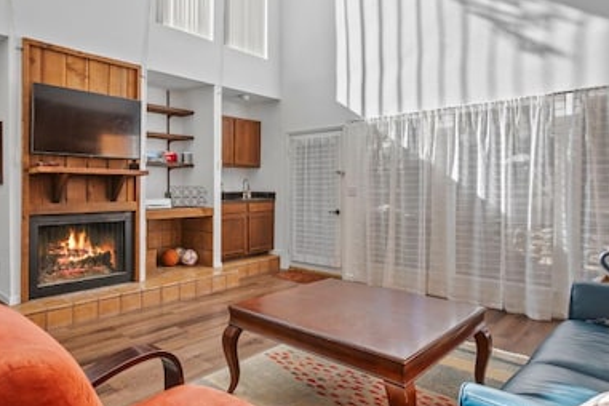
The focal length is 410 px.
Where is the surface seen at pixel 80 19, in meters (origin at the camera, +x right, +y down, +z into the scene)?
(-2.20, -1.80, 3.67)

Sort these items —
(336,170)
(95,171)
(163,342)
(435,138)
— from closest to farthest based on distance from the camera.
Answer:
(163,342)
(95,171)
(435,138)
(336,170)

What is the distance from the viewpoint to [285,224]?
20.1 ft

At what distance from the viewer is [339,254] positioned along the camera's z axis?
5.65 meters

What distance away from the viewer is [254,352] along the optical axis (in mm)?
3024

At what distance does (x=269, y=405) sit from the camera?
2.32 meters

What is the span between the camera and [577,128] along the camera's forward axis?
4.11 meters

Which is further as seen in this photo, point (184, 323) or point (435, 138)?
point (435, 138)

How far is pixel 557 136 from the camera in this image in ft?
13.8

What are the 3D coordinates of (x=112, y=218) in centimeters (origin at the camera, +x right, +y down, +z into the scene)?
(-203, 16, 404)

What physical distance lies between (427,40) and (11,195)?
4.65 m

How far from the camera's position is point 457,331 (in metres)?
2.32

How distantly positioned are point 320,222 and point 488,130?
2.33 meters

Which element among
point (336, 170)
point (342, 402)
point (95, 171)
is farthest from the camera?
point (336, 170)

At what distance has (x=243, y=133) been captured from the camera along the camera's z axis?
601 centimetres

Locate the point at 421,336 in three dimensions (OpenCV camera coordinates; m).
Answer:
(0.55, 0.65, 2.15)

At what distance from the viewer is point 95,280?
389cm

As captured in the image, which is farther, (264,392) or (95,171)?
(95,171)

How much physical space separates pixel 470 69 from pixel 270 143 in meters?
2.80

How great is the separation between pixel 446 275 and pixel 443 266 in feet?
0.36

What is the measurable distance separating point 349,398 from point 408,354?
0.79m

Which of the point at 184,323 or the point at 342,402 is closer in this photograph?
the point at 342,402

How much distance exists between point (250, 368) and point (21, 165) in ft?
8.79
